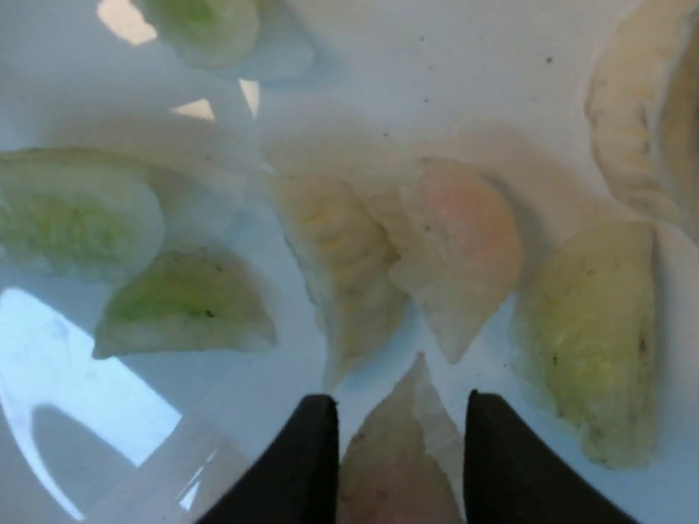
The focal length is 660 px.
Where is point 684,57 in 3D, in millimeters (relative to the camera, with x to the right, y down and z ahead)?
(62, -38, 121)

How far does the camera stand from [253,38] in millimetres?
143

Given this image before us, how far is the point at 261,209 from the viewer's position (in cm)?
16.2

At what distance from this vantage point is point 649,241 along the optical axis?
0.460ft

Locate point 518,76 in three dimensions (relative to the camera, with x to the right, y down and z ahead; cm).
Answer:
(3.7, -4.1, 14.5)

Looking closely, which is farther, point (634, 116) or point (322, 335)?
point (322, 335)

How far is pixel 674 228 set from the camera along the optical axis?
0.467ft

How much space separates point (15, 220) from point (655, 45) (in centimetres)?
13.9

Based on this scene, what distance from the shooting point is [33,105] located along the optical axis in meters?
0.170

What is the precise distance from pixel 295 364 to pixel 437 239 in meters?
0.054

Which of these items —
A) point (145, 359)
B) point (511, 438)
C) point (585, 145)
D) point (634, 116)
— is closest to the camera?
point (511, 438)

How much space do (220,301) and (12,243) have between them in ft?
0.159

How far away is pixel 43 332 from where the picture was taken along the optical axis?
0.593 ft

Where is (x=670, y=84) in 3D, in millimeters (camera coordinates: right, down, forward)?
(59, -33, 120)

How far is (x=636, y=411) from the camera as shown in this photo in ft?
0.428

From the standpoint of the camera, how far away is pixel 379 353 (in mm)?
158

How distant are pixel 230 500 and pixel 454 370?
0.087 meters

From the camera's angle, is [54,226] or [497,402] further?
[54,226]

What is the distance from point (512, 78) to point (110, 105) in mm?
96

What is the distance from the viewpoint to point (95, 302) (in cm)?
17.6

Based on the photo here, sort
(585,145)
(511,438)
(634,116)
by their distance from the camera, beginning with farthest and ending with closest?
(585,145) → (634,116) → (511,438)
